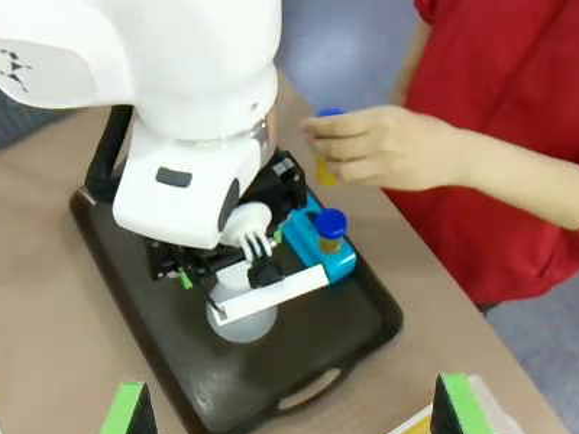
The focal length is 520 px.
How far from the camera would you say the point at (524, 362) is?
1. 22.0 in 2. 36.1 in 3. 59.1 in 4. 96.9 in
3
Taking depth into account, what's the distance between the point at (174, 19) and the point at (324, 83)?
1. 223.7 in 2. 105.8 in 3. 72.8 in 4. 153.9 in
3
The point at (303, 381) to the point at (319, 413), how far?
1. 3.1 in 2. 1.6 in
2
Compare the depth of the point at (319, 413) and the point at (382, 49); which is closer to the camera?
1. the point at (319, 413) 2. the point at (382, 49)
1
